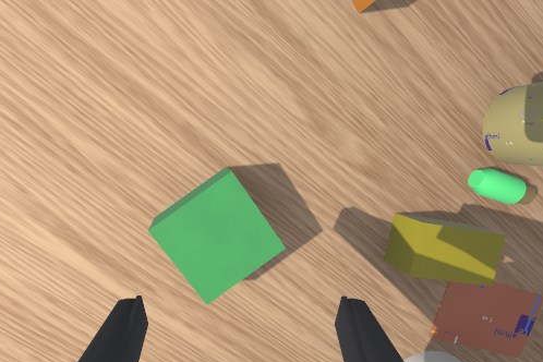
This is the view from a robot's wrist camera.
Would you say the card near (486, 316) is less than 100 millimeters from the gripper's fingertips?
no

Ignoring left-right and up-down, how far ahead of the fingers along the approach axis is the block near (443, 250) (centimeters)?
8.9 centimeters

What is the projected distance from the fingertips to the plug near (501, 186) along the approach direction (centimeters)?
12.1 centimeters

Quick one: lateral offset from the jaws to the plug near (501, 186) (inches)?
6.8 inches to the right

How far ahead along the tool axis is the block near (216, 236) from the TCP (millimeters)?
74 millimeters

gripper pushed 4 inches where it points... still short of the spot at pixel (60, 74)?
yes

